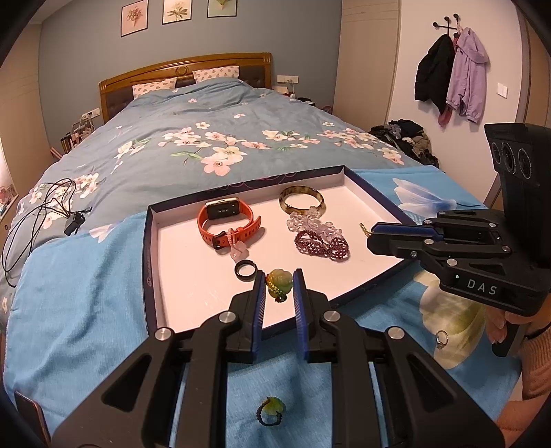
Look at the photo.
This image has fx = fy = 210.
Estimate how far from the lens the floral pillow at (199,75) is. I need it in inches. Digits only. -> 58.7
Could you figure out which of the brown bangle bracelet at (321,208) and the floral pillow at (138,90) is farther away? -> floral pillow
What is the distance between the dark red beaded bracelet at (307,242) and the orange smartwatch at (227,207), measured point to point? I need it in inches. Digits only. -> 4.1
